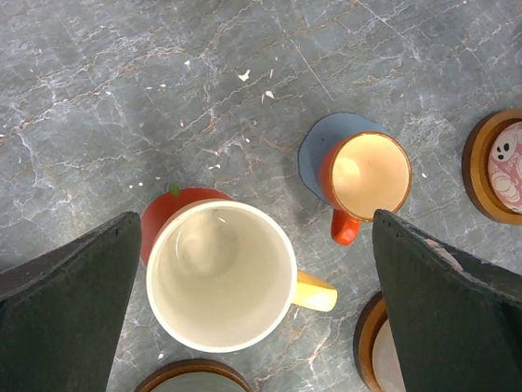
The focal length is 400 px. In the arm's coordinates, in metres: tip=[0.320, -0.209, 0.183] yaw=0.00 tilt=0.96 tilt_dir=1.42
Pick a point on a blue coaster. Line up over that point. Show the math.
Blue coaster: pixel (342, 124)
Going straight down, the gripper lands at: (226, 212)
Gap right in the picture: about 0.112 m
Gap up in the picture: about 0.069 m
Picture right, in the arm's axes = (cos(yaw), sin(yaw)) = (cos(0.00), sin(0.00)) = (1.000, 0.000)
Picture up, in the arm's axes = (-sin(yaw), cos(yaw)) = (0.000, 1.000)
Move = gap right * picture right + gap up * picture up = 0.112 * (1.000, 0.000) + 0.069 * (0.000, 1.000) = (0.112, 0.069) m
Goal = tip + move = (0.320, -0.209) + (0.112, 0.069) = (0.432, -0.140) m
Length of the move = sqrt(0.112^2 + 0.069^2) = 0.132 m
Lined up before moving (within 0.02 m)? 0.132 >= 0.02, so no
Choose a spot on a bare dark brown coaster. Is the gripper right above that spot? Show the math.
Bare dark brown coaster: pixel (186, 366)
Going straight down, the gripper lands at: (226, 212)
Gap right in the picture: about -0.018 m
Gap up in the picture: about -0.119 m
Picture right, in the arm's axes = (cos(yaw), sin(yaw)) = (cos(0.00), sin(0.00)) = (1.000, 0.000)
Picture up, in the arm's axes = (-sin(yaw), cos(yaw)) = (0.000, 1.000)
Move = gap right * picture right + gap up * picture up = -0.018 * (1.000, 0.000) + (-0.119) * (0.000, 1.000) = (-0.018, -0.119) m
Goal = tip + move = (0.320, -0.209) + (-0.018, -0.119) = (0.302, -0.328) m
Length of the move = sqrt((-0.018)^2 + (-0.119)^2) = 0.120 m
Lined up (within 0.02 m)? 0.120 >= 0.02, so no
